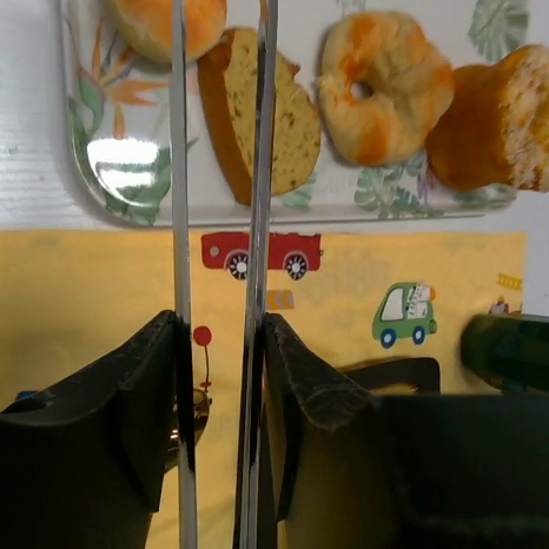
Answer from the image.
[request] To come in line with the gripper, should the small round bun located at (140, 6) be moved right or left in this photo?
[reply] Right
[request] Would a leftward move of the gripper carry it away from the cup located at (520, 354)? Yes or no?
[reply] Yes
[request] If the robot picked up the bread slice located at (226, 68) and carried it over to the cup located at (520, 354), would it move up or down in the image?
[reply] Down
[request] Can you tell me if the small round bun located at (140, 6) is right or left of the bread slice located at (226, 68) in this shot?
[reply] Left
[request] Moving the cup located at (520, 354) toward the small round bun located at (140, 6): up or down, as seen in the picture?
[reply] Up
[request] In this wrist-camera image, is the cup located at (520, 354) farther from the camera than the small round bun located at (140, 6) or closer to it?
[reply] Farther
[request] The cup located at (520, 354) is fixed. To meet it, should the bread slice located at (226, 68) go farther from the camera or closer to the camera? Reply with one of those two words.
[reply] Farther
